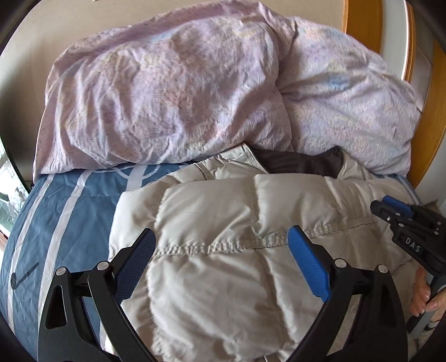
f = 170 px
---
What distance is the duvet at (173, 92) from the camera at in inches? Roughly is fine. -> 9 inches
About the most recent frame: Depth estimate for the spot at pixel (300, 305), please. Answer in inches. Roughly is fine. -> 4 inches
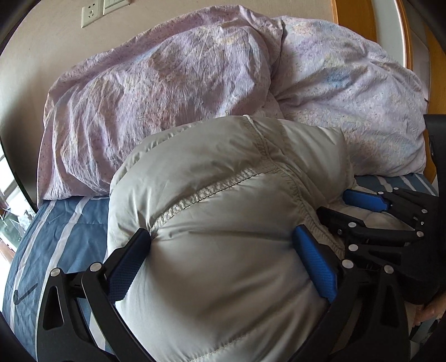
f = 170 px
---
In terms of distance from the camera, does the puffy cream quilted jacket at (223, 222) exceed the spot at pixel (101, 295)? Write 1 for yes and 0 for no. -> 1
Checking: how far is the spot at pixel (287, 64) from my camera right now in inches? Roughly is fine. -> 9 inches
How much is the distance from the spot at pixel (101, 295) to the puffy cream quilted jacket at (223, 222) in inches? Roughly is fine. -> 3 inches
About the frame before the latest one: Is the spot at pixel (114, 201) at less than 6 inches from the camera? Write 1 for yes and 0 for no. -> 0
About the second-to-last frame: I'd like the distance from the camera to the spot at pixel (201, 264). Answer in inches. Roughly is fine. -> 5 inches
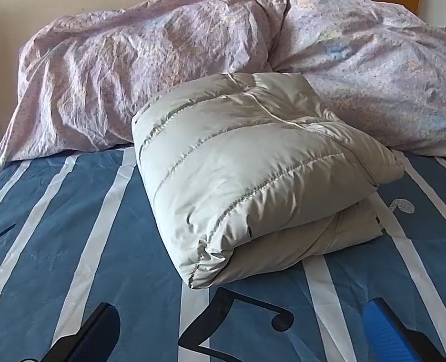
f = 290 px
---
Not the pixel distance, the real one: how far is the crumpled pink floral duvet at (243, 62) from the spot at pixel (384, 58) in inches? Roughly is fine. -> 11 inches
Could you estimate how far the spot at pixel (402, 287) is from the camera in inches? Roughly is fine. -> 10 inches
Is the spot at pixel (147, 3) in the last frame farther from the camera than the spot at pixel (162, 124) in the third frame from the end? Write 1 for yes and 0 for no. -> 1
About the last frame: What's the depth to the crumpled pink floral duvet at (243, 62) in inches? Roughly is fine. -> 20 inches
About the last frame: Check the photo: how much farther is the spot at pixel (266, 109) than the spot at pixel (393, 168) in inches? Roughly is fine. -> 2 inches
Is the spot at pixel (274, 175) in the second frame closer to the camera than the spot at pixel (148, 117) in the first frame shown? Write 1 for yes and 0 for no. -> 1
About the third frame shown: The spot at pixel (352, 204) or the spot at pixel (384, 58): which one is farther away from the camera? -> the spot at pixel (384, 58)
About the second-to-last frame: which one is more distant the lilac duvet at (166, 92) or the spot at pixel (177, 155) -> the lilac duvet at (166, 92)
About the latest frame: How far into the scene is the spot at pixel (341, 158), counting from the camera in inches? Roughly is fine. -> 11 inches
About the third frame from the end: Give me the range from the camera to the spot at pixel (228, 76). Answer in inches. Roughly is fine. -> 9 inches
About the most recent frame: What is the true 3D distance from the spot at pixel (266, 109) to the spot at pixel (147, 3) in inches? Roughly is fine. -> 14 inches
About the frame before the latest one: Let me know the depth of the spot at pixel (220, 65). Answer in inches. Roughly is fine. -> 8 inches
